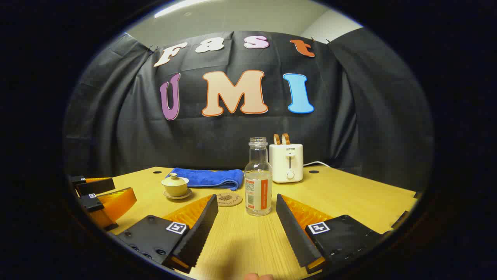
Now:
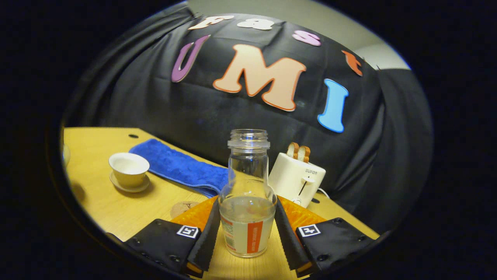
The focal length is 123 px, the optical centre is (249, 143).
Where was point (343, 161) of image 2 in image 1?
[326, 134]
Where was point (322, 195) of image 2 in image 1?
[321, 166]
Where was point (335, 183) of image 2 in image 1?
[329, 152]
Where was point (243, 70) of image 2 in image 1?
[218, 94]
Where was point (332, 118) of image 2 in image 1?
[301, 103]
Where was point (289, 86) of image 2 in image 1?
[257, 94]
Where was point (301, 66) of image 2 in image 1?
[260, 73]
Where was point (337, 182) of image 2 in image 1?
[330, 151]
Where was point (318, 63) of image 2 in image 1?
[273, 63]
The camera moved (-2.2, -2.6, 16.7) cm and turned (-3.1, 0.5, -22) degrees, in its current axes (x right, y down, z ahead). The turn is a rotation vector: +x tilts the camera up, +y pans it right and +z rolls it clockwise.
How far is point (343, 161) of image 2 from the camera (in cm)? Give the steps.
Match in image 1: (326, 134)
Lens distortion: too large to triangulate
Depth by eye ≈ 53.0 cm
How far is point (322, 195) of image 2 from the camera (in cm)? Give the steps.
Match in image 1: (321, 166)
Lens distortion: too large to triangulate
Depth by eye ≈ 55.6 cm
